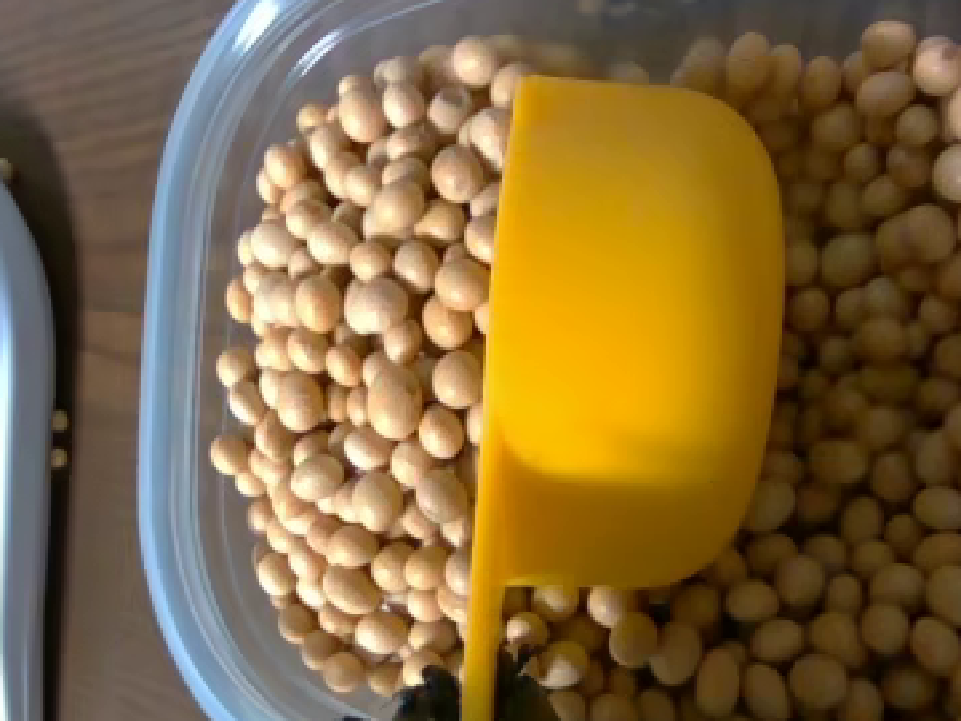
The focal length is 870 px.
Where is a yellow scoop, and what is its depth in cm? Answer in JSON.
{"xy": [636, 265], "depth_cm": 9.1}
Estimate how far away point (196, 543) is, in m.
0.136
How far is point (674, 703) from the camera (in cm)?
11.3
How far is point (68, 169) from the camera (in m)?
0.284
